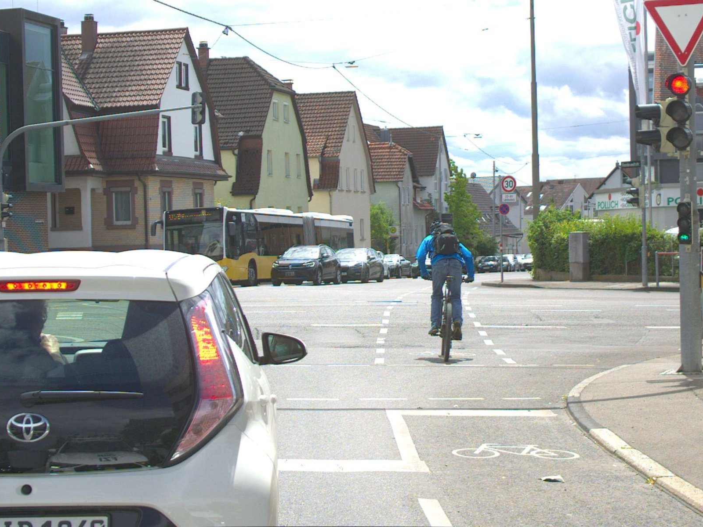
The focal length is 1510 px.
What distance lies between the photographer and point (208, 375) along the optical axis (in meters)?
5.04

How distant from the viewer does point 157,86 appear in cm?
6314

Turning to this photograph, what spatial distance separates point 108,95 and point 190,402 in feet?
197

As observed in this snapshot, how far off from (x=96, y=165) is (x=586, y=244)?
71.3ft

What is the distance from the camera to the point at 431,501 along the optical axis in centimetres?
889

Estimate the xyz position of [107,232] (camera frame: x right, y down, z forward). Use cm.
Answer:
(-1016, -127, 6252)

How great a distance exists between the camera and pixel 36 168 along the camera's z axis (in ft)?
169

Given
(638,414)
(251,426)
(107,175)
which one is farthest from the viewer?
(107,175)

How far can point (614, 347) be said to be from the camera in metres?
22.5

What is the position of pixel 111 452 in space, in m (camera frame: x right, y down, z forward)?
(-0.77, 0.60, 4.80)

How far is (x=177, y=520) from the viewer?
15.6 feet

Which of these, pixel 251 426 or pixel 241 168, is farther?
pixel 241 168

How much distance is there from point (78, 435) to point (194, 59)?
6153cm

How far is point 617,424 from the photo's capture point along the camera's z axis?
12374 millimetres

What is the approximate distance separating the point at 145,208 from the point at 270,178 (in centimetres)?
1358

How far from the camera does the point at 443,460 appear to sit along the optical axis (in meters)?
10.6

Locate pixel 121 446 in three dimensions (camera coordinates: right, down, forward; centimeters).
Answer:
(-73, 58, 480)

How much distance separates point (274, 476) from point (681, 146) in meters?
76.7

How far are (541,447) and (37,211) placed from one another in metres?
42.7

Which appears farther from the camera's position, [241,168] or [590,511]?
[241,168]

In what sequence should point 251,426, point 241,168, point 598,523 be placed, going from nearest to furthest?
point 251,426, point 598,523, point 241,168

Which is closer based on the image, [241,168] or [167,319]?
[167,319]

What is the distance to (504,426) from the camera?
1253 cm
